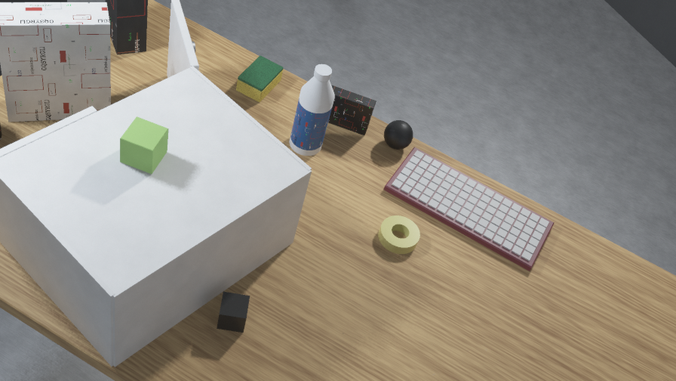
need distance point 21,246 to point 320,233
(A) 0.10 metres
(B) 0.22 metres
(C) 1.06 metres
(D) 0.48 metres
(D) 0.48 metres
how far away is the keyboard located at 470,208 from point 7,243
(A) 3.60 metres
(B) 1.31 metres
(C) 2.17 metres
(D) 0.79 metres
(D) 0.79 metres
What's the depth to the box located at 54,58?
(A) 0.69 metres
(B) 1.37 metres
(B) 1.37 metres
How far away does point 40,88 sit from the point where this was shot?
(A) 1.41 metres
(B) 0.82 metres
(A) 1.41 metres
